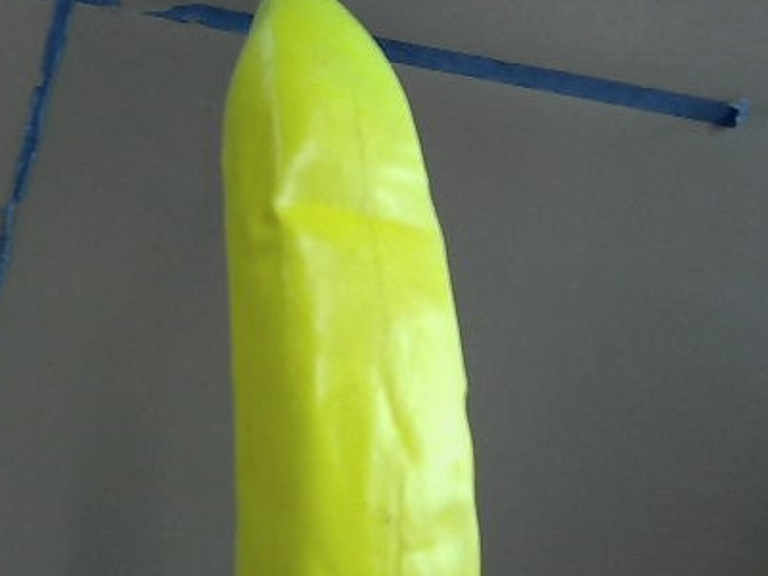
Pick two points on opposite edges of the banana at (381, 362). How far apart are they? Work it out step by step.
Actual size ~ 3.4 cm
Edges: (233, 366), (462, 361)
Size in pixels = sqrt((462 - 233)**2 + (366 - 361)**2) = 229 px
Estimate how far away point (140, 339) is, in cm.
40.2
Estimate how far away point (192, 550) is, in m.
0.393
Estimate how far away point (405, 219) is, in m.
0.131
